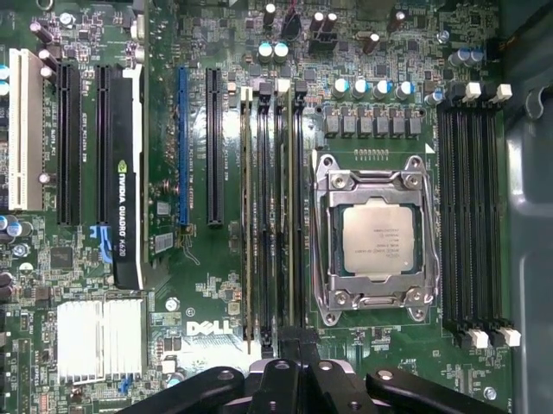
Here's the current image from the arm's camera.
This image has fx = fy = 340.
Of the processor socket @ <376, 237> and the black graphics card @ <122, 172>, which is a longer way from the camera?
processor socket

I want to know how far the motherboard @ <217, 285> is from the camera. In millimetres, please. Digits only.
201

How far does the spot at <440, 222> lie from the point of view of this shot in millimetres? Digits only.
215

